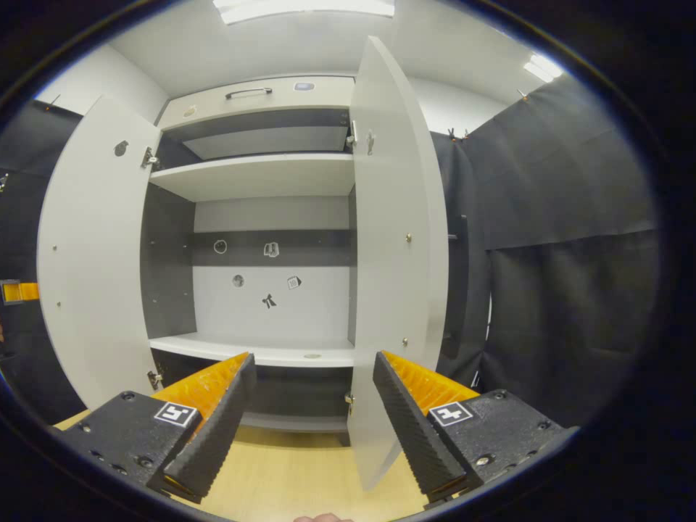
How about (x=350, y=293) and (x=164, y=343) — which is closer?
(x=164, y=343)

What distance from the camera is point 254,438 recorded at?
418mm

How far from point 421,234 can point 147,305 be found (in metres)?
0.572

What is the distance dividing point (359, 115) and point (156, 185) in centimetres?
49.4

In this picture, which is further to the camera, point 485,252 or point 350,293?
point 485,252

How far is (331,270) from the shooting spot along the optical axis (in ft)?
2.252

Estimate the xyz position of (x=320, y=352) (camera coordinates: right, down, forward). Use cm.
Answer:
(-5.6, 23.7, 48.9)

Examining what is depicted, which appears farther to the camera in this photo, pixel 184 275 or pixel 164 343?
pixel 184 275

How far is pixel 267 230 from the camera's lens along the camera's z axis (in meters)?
0.667

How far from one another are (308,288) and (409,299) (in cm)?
52.2

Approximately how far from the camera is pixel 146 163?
334 millimetres

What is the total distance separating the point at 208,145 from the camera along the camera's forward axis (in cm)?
50.1

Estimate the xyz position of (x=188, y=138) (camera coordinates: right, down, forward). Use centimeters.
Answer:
(-41.1, -38.6, 43.2)

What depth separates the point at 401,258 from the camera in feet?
0.695

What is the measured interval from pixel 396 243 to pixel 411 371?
14.1cm

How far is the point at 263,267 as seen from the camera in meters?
0.666

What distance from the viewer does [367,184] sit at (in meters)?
0.330

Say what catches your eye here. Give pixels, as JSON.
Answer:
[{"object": "floor", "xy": [296, 478]}]
